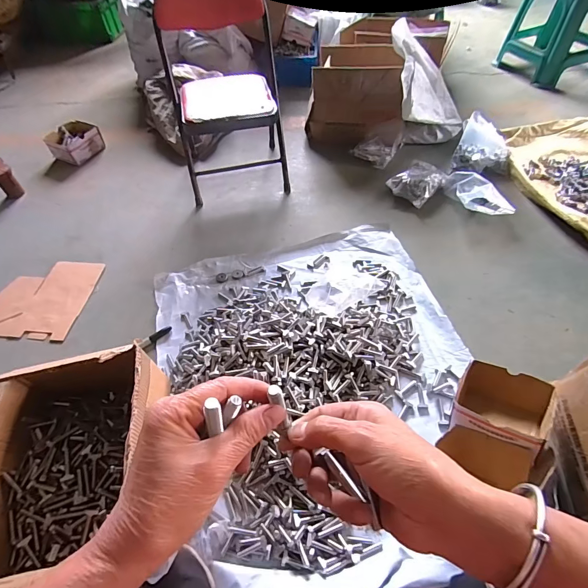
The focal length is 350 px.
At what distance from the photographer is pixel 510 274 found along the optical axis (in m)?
0.98

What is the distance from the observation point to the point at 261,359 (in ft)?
2.45

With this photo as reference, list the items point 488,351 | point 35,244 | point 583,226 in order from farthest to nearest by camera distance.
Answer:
1. point 35,244
2. point 583,226
3. point 488,351

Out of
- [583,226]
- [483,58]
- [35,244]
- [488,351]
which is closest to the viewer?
[488,351]

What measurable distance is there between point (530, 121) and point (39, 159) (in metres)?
1.94

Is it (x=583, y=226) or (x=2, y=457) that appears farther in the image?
(x=583, y=226)

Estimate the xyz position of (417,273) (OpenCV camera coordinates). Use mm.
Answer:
(337, -57, 964)

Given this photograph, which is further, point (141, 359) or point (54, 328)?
point (54, 328)

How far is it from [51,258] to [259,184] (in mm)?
708

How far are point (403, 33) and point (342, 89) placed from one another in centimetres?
24.5

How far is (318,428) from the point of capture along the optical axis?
0.762 feet

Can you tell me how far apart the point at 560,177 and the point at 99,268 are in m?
1.50

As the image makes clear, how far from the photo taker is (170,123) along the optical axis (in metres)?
1.39

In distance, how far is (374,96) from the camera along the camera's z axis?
124.4cm

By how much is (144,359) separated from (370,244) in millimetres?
683

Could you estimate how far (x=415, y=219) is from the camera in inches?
44.47

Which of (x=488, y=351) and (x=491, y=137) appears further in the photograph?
(x=491, y=137)

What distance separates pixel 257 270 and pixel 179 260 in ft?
0.85

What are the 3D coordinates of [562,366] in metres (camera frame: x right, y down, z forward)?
(0.603, 0.163, 0.793)

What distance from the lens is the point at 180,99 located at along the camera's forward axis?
108.7 cm

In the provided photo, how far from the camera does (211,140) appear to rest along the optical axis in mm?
1396

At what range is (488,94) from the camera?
1692 millimetres

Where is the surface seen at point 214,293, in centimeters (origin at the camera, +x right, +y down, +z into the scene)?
(-21.8, -0.2, 96.3)
